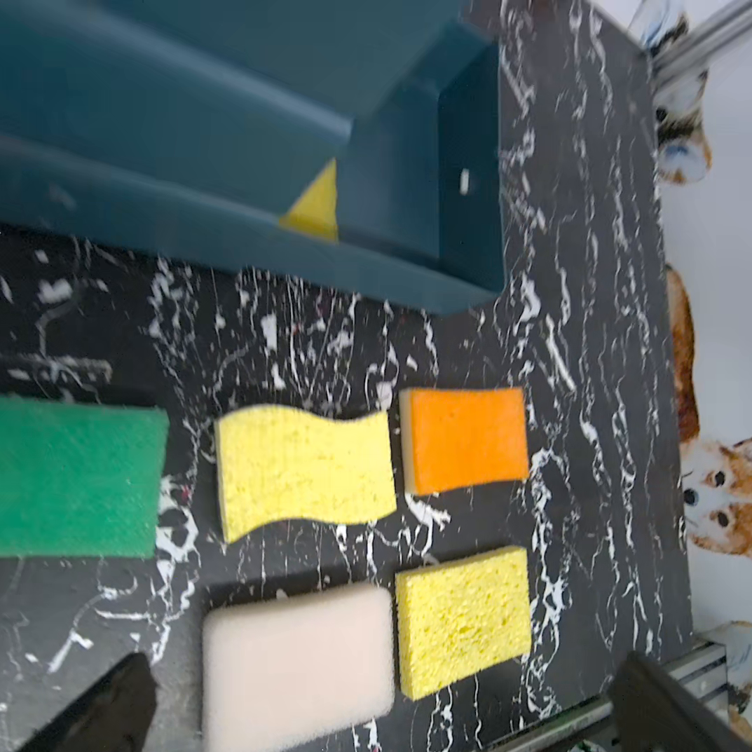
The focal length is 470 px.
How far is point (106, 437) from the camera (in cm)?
22.7
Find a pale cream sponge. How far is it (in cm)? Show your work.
Pixel: (297, 658)
Endpoints: (203, 695), (393, 661)
Span in the image = √((393 - 203)² + (695 - 661)²) = 193 px
Real span ≈ 11.1 cm
Depth = focal length · real span / span in the image = 470 · 11.1 / 193 = 27.0 cm
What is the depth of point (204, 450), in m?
0.270
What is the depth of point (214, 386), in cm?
27.6
